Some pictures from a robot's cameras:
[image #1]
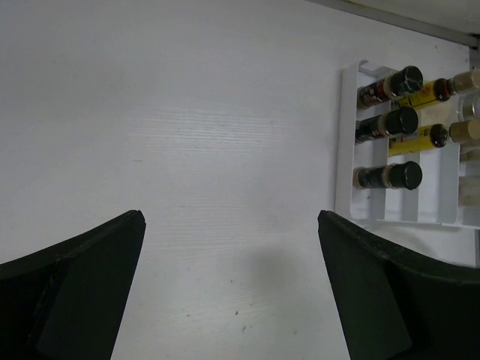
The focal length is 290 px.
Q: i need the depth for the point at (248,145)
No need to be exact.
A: Approximately 43 cm.
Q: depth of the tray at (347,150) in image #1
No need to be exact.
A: Approximately 48 cm.
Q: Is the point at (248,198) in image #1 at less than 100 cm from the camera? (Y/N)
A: Y.
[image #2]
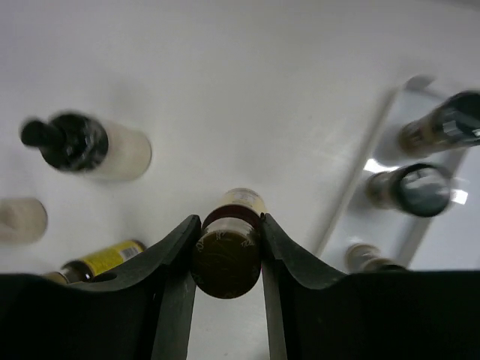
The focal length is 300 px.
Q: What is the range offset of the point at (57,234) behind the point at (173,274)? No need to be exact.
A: Approximately 28 cm.
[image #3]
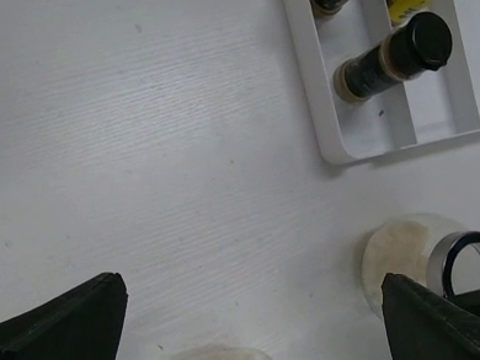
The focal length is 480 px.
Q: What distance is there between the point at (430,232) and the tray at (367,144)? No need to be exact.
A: Approximately 10 cm.
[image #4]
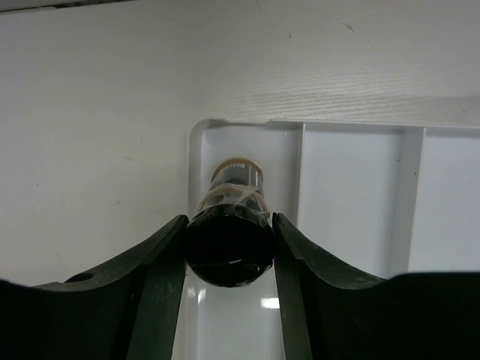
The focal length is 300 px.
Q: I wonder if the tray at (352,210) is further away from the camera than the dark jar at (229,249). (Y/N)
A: Y.
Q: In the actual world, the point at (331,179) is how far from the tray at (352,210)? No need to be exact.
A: Approximately 3 cm.
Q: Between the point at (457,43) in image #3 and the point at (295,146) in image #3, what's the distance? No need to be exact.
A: Approximately 20 cm.
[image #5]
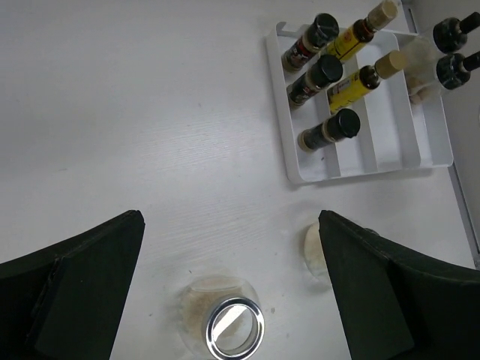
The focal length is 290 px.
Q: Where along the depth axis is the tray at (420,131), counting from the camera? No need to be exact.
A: Approximately 59 cm.
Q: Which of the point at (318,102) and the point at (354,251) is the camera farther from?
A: The point at (318,102).
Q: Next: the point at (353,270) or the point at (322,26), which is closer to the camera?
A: The point at (353,270).
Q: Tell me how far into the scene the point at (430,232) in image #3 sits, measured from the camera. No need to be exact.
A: Approximately 40 cm.
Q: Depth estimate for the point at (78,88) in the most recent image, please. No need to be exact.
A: Approximately 38 cm.
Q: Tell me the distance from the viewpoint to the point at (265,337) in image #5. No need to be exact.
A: Approximately 43 cm.
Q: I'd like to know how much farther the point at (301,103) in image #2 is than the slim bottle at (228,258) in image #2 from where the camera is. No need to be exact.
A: Approximately 21 cm.
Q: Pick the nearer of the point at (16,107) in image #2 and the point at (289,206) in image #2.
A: The point at (289,206) in image #2.
